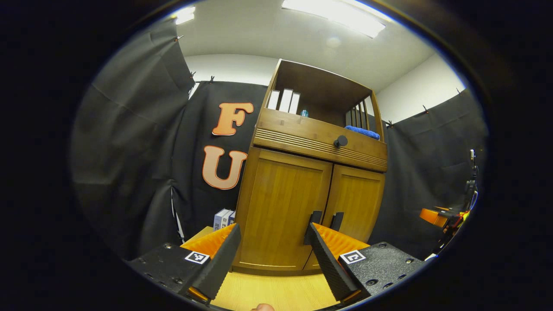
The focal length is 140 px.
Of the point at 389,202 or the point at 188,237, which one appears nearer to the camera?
the point at 188,237

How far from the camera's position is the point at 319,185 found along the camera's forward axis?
0.434 metres

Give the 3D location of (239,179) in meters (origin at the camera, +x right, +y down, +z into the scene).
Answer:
(-0.258, 0.174, 0.931)

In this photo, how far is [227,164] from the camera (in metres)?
0.930

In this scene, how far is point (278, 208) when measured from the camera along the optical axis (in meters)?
0.408

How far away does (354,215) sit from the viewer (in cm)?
44.3

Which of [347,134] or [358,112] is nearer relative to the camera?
[347,134]

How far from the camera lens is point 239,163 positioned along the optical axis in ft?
3.073

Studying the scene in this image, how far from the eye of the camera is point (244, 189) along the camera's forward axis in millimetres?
405

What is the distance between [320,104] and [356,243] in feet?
3.272

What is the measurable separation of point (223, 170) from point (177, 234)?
78.2cm

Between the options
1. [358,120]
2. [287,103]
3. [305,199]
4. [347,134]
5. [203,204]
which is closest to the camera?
[305,199]

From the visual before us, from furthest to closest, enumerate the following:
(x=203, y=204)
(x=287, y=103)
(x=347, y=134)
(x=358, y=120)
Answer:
(x=203, y=204) → (x=358, y=120) → (x=287, y=103) → (x=347, y=134)

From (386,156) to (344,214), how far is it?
0.354 meters

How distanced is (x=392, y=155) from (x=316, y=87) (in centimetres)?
104.6

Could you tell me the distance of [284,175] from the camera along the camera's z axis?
0.426 metres

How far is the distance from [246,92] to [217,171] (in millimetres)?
752

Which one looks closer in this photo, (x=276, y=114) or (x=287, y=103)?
(x=276, y=114)

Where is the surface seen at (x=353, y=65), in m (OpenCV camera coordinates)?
(1.311, -1.761, 1.576)

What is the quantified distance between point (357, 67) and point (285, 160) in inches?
98.62

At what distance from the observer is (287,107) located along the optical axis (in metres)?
0.558

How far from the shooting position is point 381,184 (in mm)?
466

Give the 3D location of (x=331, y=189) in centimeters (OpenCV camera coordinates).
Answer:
(19.0, 12.8, 43.5)
